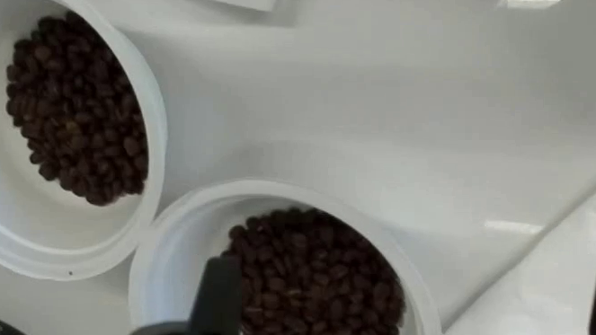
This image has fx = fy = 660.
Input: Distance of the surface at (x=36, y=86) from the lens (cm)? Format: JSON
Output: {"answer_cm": 35.6}
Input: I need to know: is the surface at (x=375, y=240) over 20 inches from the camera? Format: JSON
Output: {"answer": false}
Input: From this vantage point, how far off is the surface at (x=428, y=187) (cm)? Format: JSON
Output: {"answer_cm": 31.2}
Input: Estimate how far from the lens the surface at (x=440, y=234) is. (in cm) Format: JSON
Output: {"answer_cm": 31.7}
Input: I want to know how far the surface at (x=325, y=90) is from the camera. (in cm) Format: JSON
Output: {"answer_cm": 31.4}
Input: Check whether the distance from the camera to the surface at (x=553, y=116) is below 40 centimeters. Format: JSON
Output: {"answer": true}
